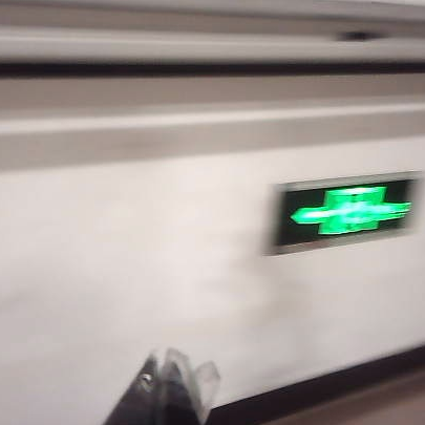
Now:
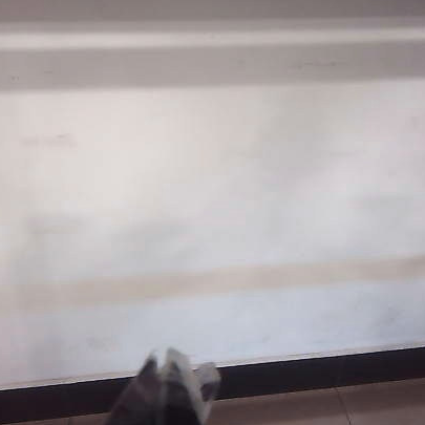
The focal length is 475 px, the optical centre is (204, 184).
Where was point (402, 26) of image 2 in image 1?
[206, 111]
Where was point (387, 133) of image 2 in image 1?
[206, 201]
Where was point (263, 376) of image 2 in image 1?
out of view
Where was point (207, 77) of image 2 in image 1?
[27, 160]
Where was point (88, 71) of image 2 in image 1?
out of view
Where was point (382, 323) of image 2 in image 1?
[225, 375]
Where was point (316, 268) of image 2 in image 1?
[157, 331]
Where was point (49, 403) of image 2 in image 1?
out of view
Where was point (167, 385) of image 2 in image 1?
on the gripper
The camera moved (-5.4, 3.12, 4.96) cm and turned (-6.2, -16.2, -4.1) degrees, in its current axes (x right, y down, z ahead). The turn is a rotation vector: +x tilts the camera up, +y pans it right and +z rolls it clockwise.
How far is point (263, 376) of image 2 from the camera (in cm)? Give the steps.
Same point in image 1: out of view, so can't triangulate
Depth by eye ~ 109.1 cm
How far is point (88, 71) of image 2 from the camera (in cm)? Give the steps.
Same point in image 1: out of view, so can't triangulate
Depth by eye ~ 67.9 cm
